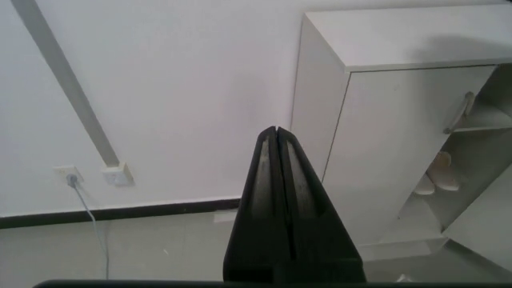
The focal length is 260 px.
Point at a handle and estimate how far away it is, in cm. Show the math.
Pixel: (466, 107)
Opposite edges: (449, 134), (473, 93)
Size in pixels = sqrt((473 - 449)^2 + (134 - 93)^2) = 48 px
True size ≈ 8.3 cm
Depth = focal length * true size / size in pixels = 260 * 8.3 / 48 = 45.0 cm
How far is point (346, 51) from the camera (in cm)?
40.7
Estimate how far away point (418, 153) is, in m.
0.529
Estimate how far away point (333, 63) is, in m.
0.425
